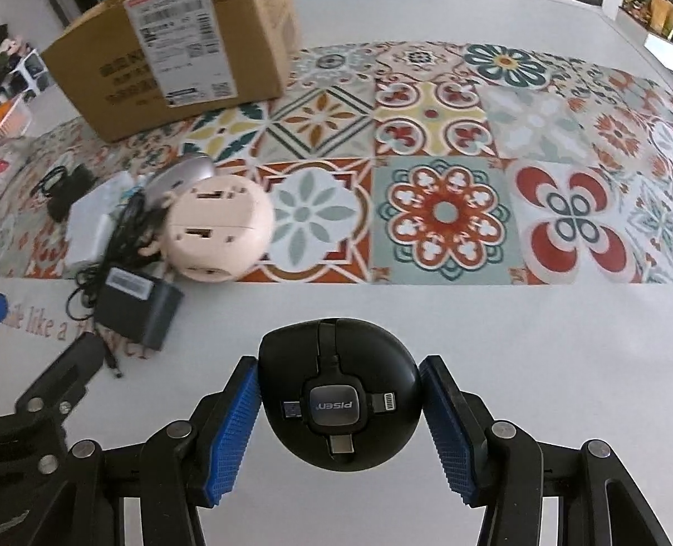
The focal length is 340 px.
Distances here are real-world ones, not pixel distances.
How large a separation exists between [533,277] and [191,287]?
215 millimetres

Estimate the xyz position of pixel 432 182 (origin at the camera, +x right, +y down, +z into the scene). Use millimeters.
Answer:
(64, -61, 219)

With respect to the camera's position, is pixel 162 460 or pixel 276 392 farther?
pixel 276 392

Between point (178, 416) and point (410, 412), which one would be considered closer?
point (410, 412)

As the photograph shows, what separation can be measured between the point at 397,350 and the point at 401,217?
12.2 centimetres

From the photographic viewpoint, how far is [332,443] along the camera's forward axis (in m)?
0.101

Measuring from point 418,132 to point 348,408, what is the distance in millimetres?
215

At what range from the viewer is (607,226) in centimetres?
18.3

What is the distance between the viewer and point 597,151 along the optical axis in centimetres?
21.2

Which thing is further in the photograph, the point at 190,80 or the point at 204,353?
the point at 190,80

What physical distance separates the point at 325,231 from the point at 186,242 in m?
0.086

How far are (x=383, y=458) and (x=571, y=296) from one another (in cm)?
14.9

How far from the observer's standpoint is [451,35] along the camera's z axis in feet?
1.029

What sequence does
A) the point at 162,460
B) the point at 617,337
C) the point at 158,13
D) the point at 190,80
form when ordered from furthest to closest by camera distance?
the point at 190,80 → the point at 158,13 → the point at 617,337 → the point at 162,460

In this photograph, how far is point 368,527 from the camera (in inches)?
5.37

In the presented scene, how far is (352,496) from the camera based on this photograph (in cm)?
14.5

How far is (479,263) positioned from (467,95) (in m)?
0.168

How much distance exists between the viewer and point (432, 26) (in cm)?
32.9

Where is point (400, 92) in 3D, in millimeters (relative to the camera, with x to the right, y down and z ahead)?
(56, -160, 269)

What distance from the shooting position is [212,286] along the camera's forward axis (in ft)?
0.692

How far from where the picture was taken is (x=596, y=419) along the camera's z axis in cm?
13.6

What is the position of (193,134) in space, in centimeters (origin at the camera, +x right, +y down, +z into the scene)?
(-13.7, -13.3, 29.1)

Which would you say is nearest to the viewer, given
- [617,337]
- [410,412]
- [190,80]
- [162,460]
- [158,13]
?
[162,460]
